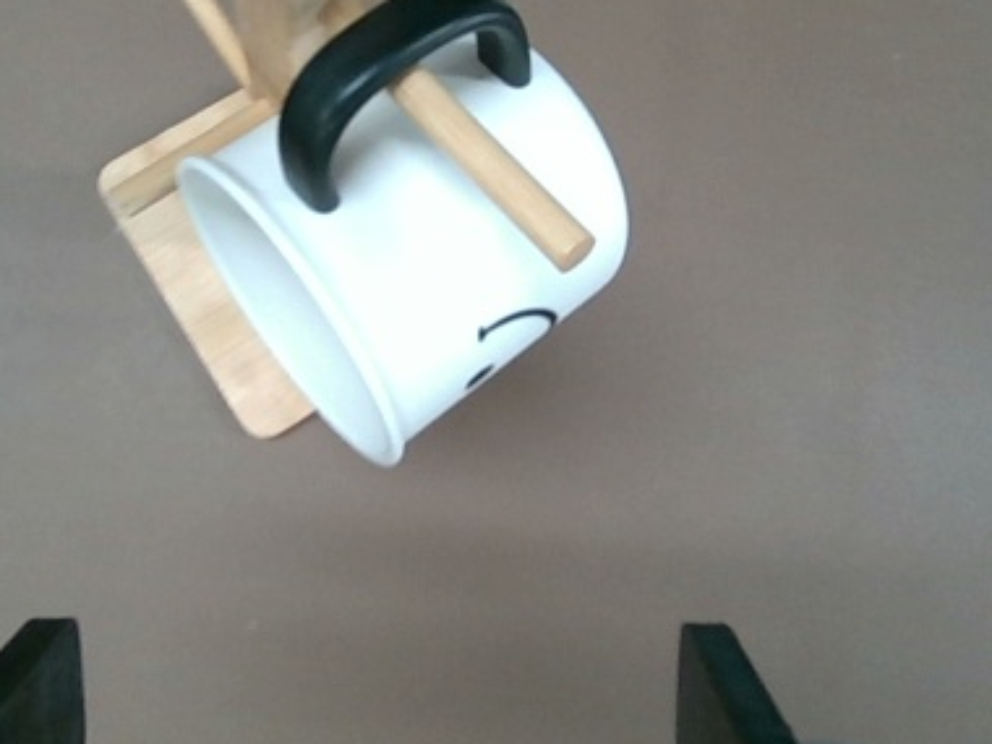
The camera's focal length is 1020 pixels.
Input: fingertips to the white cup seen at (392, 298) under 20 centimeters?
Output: yes
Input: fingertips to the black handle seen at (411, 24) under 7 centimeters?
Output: no
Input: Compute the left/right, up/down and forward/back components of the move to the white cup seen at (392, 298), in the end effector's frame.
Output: left by 0.1 centimeters / up by 5.6 centimeters / forward by 6.8 centimeters
